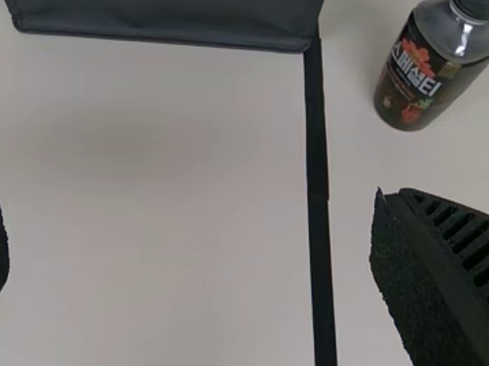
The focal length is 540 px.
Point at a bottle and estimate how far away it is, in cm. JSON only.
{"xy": [452, 34], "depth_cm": 39.5}
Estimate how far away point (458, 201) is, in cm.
48.2
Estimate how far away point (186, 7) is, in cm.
49.4
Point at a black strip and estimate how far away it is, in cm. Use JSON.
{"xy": [316, 124], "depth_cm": 50.4}
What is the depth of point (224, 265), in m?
0.441
